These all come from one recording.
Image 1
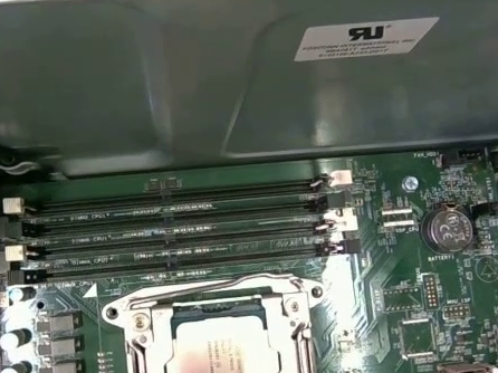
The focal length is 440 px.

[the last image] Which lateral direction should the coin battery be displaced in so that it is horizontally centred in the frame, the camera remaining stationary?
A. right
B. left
B.
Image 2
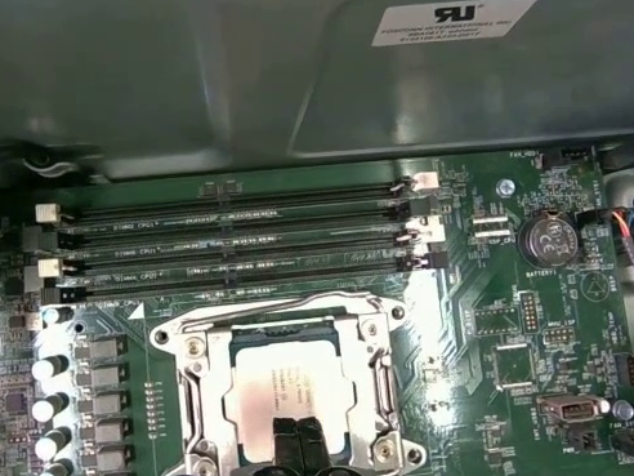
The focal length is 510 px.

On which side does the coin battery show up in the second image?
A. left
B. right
B.
